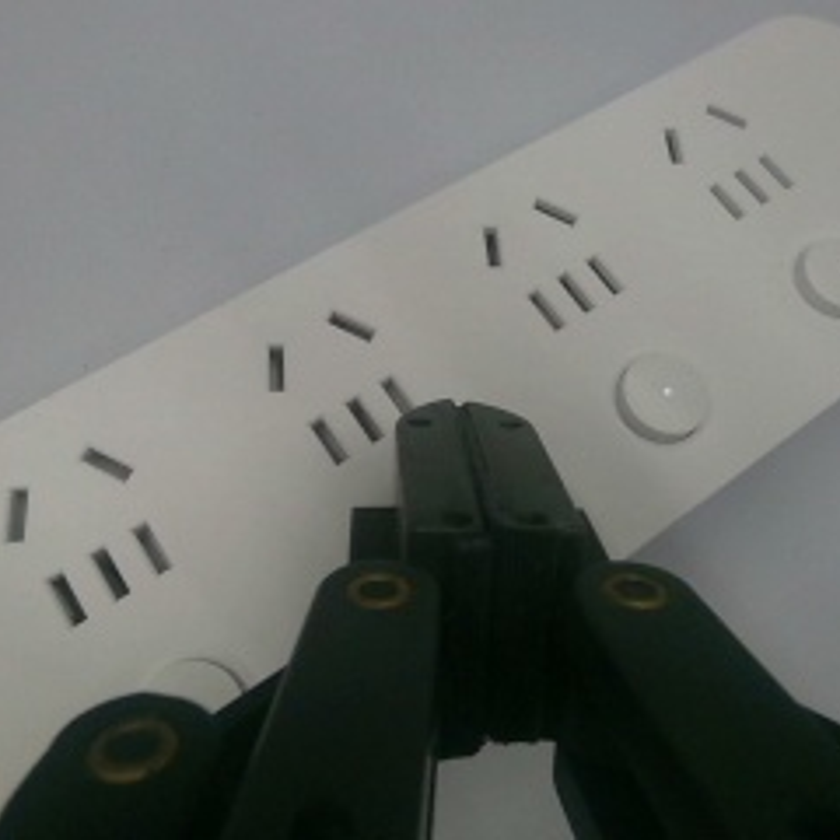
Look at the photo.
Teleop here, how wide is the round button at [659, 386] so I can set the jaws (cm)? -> 1.4 centimeters
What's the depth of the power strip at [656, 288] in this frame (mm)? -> 127 millimeters
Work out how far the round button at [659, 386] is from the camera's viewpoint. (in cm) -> 11.9 centimeters
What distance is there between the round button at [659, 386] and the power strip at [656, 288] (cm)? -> 1.9 centimeters
